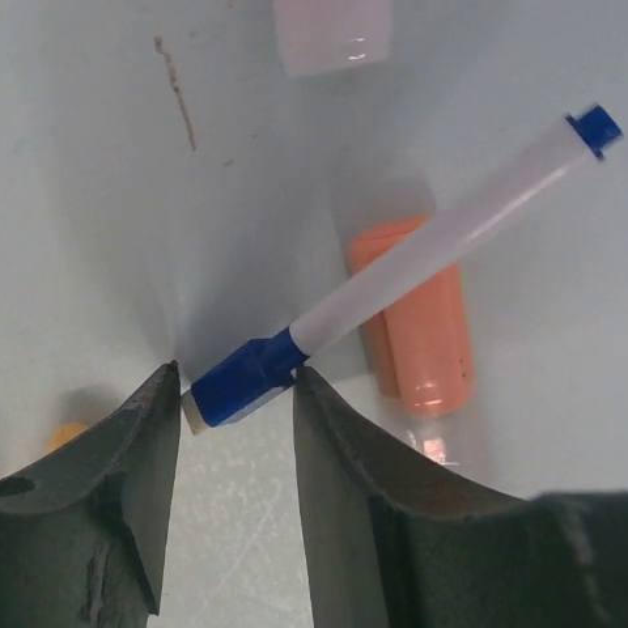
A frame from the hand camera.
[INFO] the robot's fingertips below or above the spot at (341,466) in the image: above
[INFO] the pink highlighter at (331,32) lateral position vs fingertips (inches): 0.8 to the right
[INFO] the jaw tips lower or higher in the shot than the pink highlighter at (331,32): lower
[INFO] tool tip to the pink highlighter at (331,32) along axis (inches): 1.5
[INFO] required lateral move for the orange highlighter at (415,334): right
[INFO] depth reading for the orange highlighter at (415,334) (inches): 5.1
